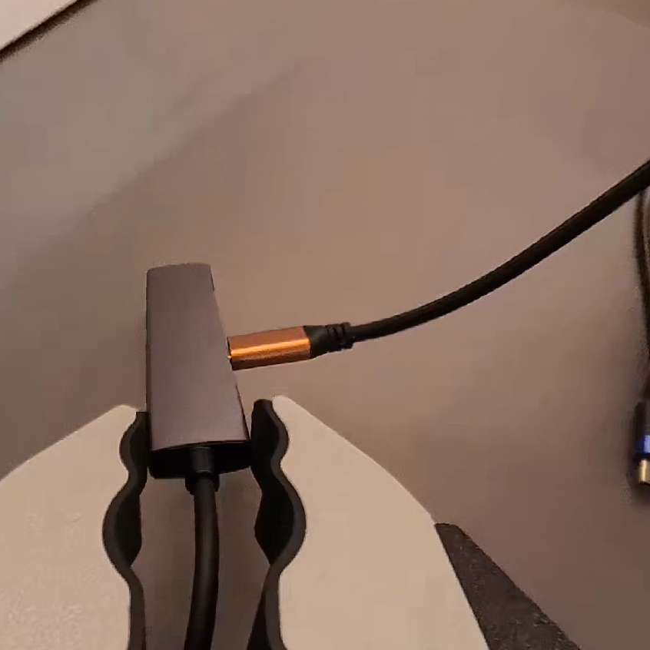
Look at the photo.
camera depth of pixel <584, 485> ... 7.0 in
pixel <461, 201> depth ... 9.5 in
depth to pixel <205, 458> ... 4.8 in
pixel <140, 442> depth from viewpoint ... 4.5 in
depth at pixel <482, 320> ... 8.3 in
